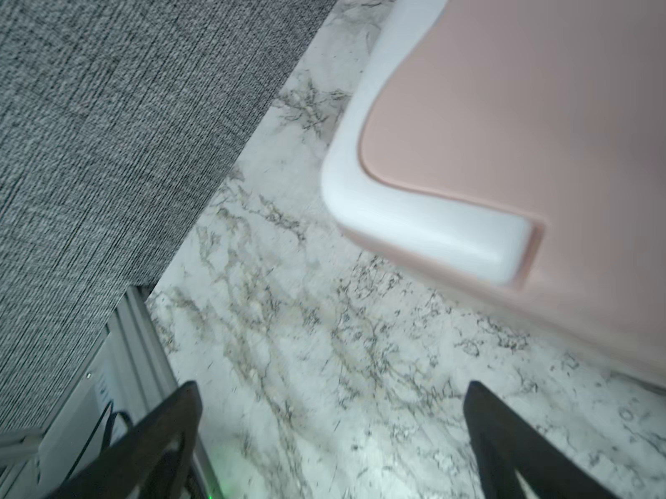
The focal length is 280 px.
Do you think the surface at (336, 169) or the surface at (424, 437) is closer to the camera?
the surface at (336, 169)
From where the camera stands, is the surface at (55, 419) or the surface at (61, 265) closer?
the surface at (61, 265)
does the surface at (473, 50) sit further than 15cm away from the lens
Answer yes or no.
no
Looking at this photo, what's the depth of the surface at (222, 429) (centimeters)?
29.8cm
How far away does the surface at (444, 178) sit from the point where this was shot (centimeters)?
8.9cm
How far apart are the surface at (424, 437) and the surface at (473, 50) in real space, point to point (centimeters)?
22.4cm
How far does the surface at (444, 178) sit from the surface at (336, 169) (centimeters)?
3.9cm
